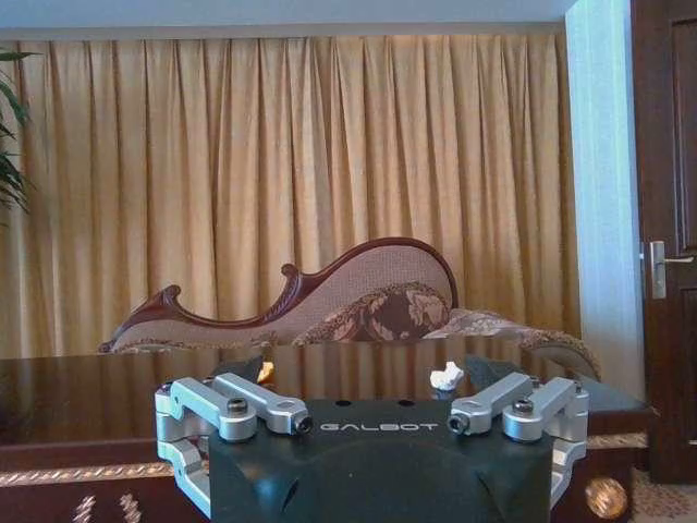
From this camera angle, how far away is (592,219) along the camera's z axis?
2.13 m

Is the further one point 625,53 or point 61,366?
point 625,53

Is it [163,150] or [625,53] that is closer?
[625,53]

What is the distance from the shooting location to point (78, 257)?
8.262ft

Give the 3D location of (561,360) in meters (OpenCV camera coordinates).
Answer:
(0.621, 0.274, 1.209)

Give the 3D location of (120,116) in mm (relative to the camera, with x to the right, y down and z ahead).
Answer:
(-1337, -888, 2530)

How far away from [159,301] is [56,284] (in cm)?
93.0

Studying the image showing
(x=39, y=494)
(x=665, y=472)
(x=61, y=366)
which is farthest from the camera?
(x=665, y=472)

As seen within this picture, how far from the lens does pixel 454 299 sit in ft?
6.88

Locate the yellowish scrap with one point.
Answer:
[264, 372]

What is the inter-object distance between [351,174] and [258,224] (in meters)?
0.64

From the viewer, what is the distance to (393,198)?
104.62 inches

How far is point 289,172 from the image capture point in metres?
2.58

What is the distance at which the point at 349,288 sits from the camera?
2.02 m

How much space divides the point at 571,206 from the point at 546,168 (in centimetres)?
28.9

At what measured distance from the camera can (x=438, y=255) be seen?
6.921ft

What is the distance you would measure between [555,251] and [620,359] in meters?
0.91

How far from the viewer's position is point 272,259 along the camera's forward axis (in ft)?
8.50
